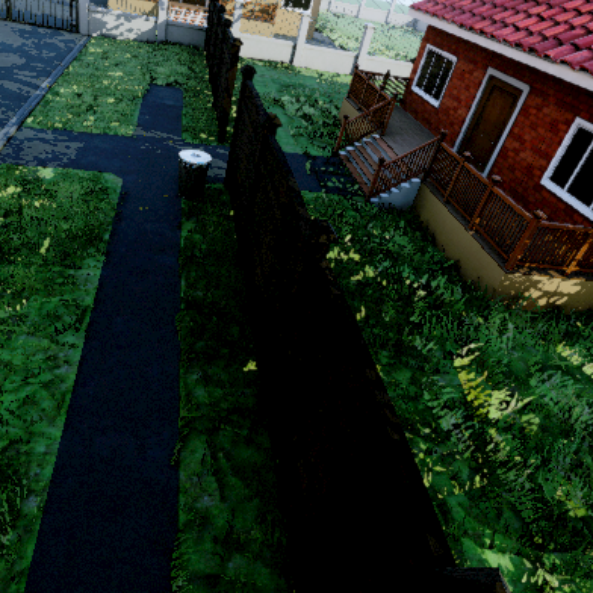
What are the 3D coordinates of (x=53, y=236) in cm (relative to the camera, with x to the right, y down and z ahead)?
(-406, -101, 760)

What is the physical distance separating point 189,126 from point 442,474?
1094 centimetres

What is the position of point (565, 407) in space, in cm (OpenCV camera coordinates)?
(367, 150, 740)

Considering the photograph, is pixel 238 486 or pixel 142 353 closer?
pixel 238 486

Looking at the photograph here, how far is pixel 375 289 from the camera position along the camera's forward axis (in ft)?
28.1

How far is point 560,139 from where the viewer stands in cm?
1020

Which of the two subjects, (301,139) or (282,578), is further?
(301,139)

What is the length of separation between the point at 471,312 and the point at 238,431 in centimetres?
497

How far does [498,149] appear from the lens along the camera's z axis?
11844mm

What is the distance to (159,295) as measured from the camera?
7.22m

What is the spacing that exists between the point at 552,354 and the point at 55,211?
8758 millimetres

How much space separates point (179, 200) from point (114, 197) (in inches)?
51.4

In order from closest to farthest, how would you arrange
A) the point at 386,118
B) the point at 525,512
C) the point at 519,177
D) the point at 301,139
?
the point at 525,512 → the point at 519,177 → the point at 386,118 → the point at 301,139

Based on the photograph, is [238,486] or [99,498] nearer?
[99,498]

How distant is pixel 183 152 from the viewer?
9473 mm

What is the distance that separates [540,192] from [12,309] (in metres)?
10.2

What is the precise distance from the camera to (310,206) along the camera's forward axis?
10629 mm

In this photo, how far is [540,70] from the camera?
1074 cm

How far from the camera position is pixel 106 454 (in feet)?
16.6

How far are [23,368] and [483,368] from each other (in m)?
6.22

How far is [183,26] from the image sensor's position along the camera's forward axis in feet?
67.4

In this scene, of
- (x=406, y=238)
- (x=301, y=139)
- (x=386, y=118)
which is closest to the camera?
(x=406, y=238)

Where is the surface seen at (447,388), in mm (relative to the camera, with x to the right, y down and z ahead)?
(2014, 1216, 7081)
